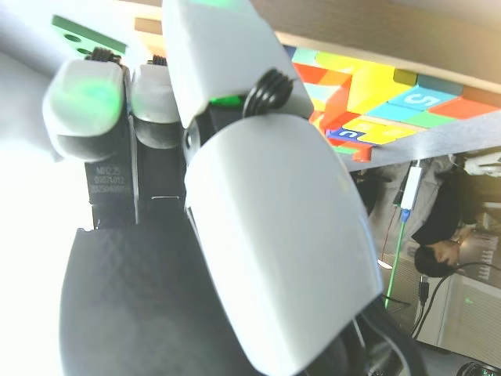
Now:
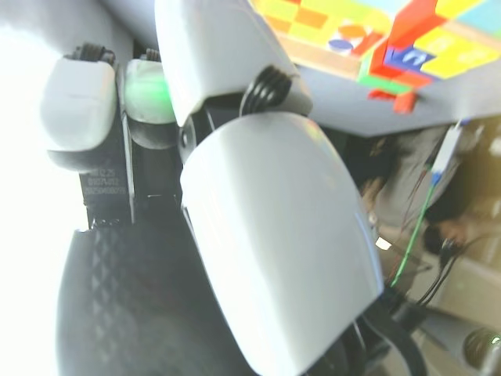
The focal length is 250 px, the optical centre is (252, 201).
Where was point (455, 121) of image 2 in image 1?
[415, 161]
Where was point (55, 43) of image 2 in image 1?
[37, 143]
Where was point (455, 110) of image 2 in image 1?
[411, 153]
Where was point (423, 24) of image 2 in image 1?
[343, 116]
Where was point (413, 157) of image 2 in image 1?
[396, 182]
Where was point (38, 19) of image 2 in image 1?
[21, 127]
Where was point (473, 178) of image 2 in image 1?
[457, 196]
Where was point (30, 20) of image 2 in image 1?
[13, 129]
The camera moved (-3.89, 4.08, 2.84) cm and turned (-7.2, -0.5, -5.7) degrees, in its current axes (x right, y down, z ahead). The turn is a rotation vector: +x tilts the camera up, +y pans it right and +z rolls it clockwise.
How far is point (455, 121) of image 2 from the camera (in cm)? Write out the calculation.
Match in image 1: (415, 161)
Lens distortion: too large to triangulate
Estimated depth ≈ 44.7 cm
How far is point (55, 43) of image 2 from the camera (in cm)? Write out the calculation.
Match in image 1: (37, 143)
Lens distortion: too large to triangulate
Estimated depth ≈ 26.5 cm
